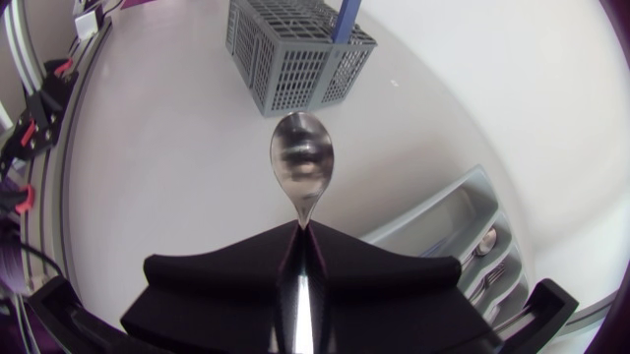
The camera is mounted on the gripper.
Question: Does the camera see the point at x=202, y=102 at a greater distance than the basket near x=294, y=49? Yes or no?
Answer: yes

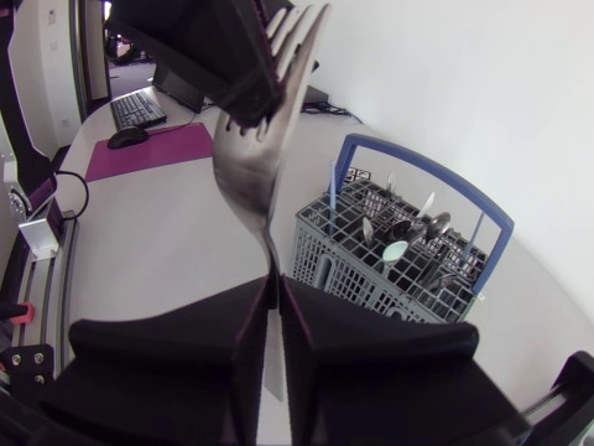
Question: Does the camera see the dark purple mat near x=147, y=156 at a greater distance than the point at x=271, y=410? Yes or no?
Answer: yes

